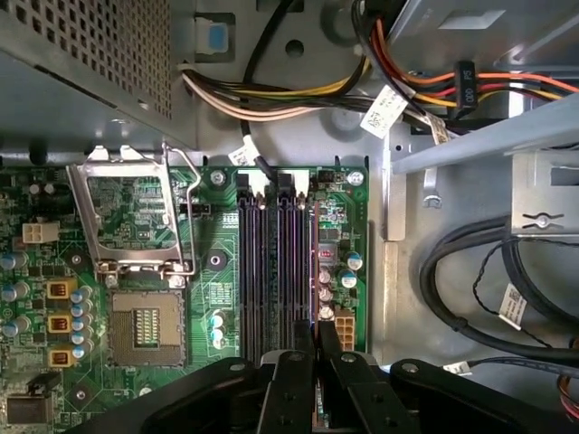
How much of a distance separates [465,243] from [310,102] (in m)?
0.112

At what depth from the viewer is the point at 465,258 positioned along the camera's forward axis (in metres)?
0.203

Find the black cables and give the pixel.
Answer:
[514, 264]

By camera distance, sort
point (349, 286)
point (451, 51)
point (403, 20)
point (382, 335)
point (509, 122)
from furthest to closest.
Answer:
point (382, 335) > point (349, 286) > point (451, 51) > point (403, 20) > point (509, 122)

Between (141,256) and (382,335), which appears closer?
(141,256)

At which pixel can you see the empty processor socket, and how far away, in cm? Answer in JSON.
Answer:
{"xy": [146, 330], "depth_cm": 19.2}

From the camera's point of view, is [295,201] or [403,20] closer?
[403,20]

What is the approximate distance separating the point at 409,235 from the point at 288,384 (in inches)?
5.24

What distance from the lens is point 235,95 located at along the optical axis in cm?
17.8

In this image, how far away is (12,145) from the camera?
17.7cm

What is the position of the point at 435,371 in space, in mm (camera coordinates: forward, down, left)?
(104, 44, -43)

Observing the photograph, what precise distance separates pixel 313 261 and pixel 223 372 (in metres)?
0.091

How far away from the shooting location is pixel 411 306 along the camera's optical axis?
206mm

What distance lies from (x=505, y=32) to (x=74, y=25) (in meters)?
0.146

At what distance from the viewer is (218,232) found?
0.620 ft

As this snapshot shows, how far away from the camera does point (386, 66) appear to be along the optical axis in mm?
149

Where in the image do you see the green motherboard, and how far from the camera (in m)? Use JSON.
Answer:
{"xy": [218, 272], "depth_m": 0.191}

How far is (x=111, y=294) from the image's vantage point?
189 millimetres

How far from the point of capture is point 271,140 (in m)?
0.195

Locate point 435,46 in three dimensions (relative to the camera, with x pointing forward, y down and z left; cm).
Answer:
(14.8, -7.3, -6.1)
